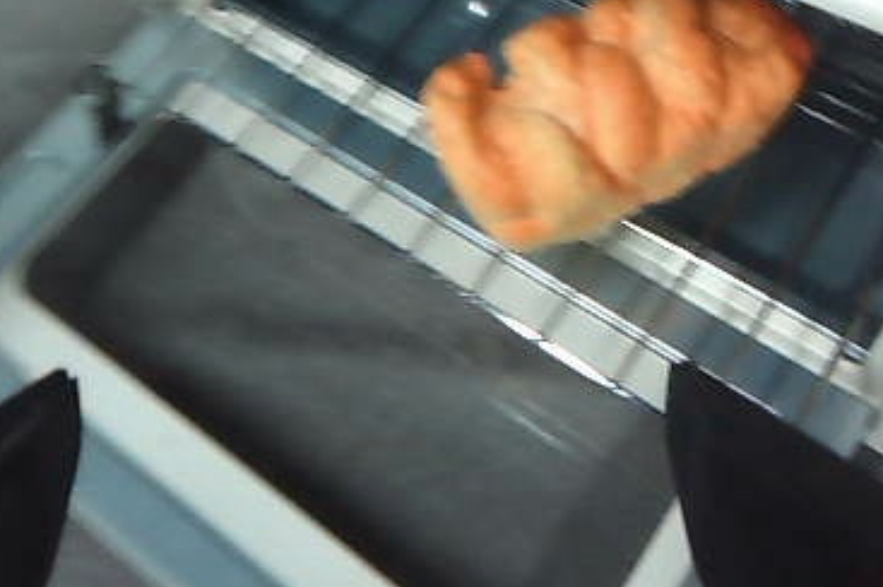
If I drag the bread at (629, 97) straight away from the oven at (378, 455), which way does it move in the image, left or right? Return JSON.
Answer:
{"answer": "right"}
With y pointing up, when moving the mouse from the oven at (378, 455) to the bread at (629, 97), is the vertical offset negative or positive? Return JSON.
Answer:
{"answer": "positive"}
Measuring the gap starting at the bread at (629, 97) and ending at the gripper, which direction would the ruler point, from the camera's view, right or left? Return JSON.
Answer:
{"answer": "left"}
